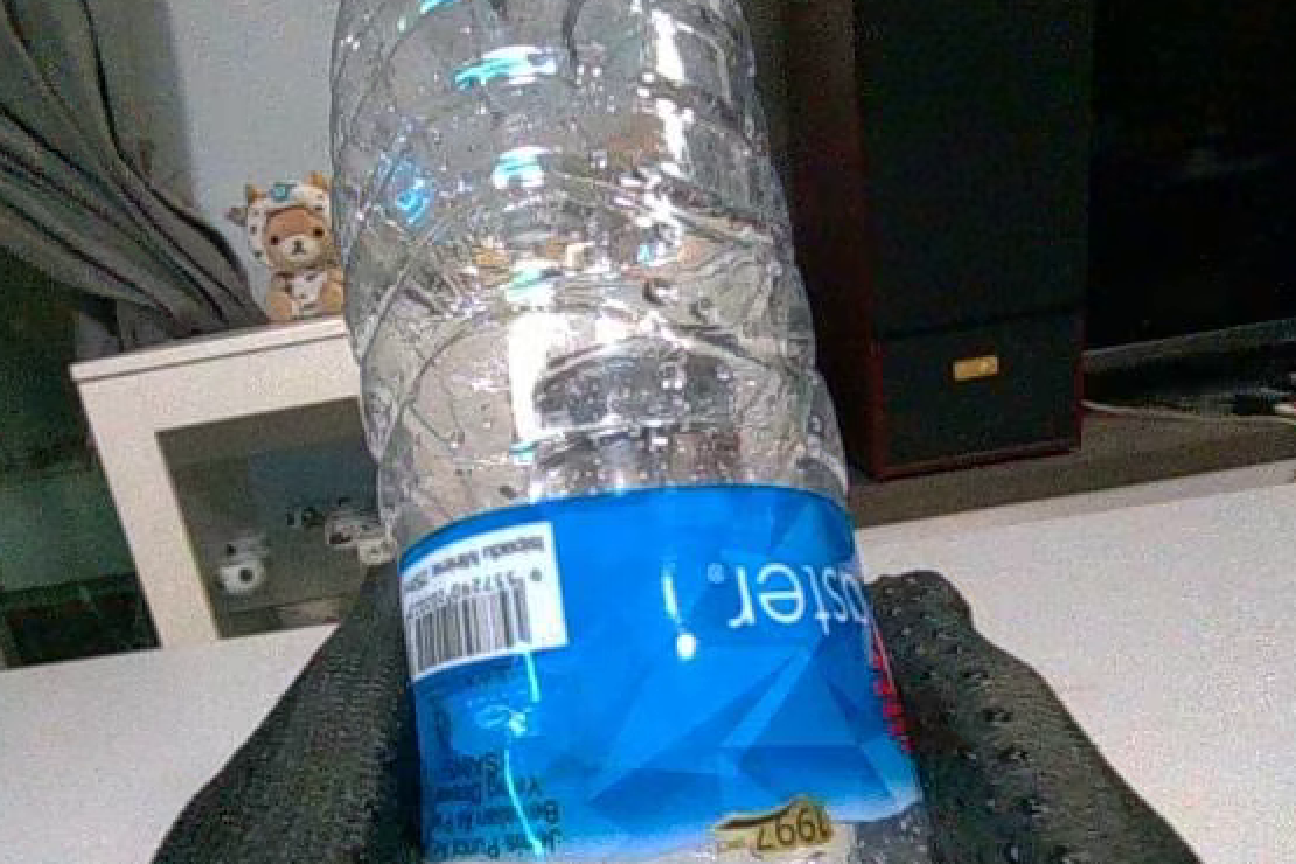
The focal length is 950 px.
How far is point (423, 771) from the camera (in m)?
0.074
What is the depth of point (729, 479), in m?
0.077
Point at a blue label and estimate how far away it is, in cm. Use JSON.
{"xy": [648, 666], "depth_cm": 6.8}
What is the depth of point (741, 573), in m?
0.072
